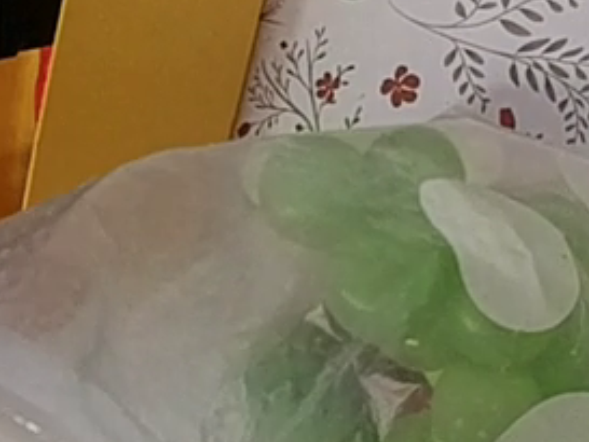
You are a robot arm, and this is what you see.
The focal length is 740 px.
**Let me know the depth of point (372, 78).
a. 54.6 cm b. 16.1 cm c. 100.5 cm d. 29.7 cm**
d. 29.7 cm

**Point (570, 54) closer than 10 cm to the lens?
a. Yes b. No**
b. No

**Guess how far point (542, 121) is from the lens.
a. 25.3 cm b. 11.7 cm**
a. 25.3 cm

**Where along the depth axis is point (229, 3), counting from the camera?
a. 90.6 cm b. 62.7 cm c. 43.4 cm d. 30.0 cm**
d. 30.0 cm

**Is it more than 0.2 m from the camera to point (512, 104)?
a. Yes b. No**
a. Yes

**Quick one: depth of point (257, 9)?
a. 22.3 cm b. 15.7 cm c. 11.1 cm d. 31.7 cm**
d. 31.7 cm

